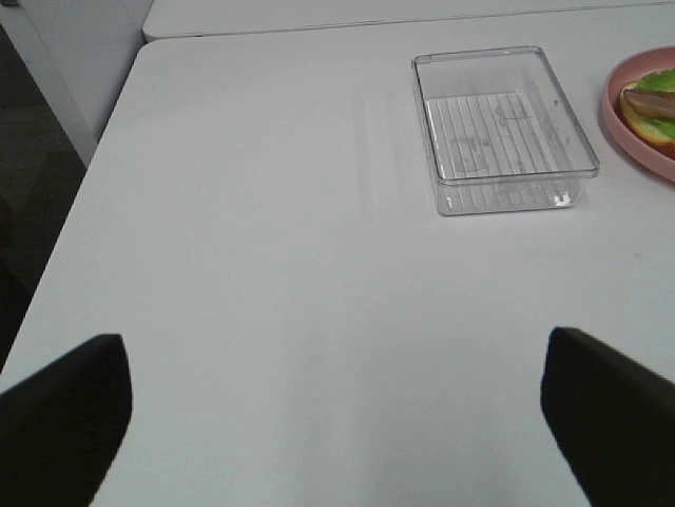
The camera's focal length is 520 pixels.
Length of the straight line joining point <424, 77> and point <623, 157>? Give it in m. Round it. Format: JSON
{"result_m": 0.21}

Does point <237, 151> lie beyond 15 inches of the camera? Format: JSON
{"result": true}

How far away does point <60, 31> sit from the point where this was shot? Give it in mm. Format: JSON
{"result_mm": 530}

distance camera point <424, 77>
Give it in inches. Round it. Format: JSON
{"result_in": 22}

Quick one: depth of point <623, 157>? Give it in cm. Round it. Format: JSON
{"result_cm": 50}

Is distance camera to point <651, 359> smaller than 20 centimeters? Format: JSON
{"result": false}

